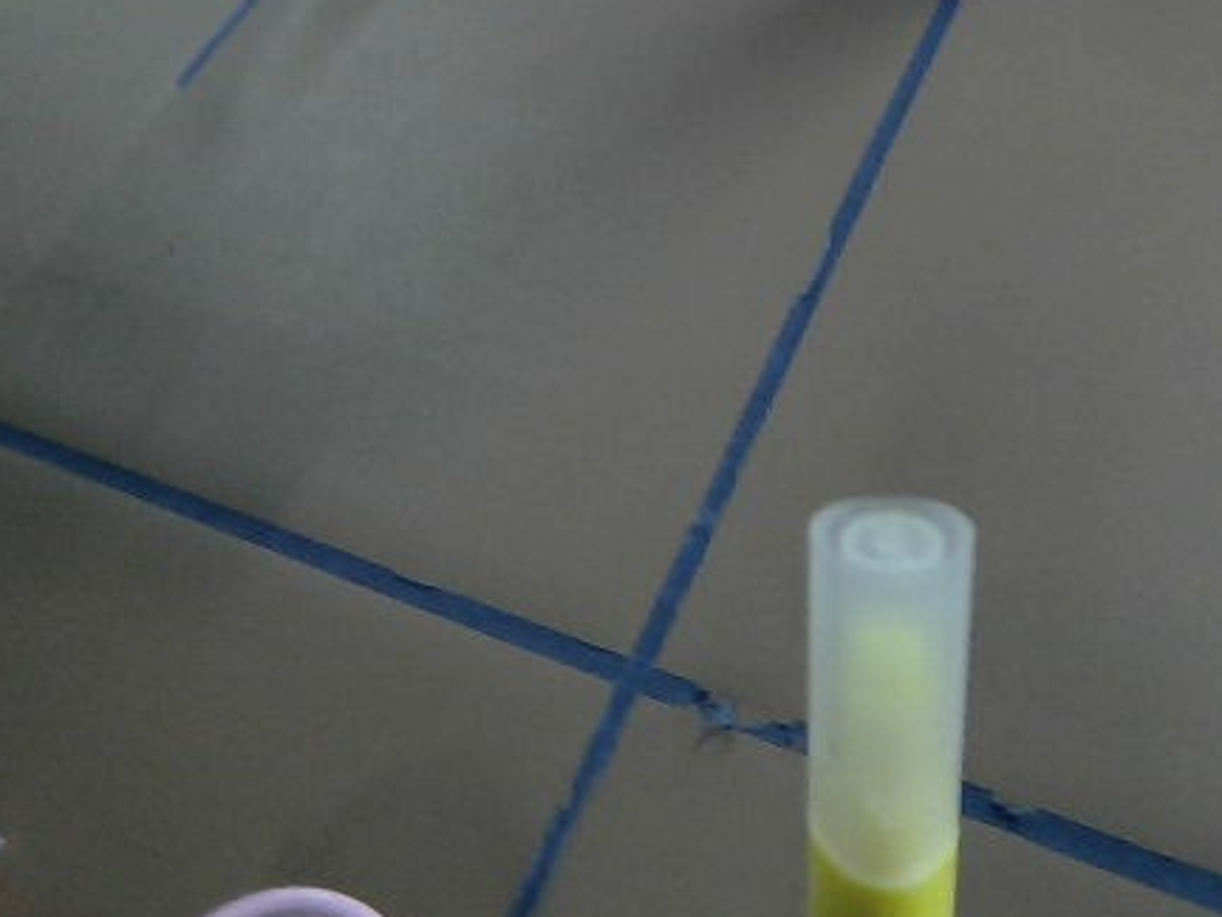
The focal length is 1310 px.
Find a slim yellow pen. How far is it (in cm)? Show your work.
Pixel: (886, 558)
Opposite edges: (811, 751), (961, 752)
Apparent size = sqrt((961 - 811)**2 + (752 - 751)**2) = 150 px
True size ~ 1.5 cm
Depth = focal length * true size / apparent size = 1310 * 1.5 / 150 = 13.1 cm
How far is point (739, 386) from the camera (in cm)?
50.0
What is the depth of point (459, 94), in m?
0.64
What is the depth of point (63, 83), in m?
0.73
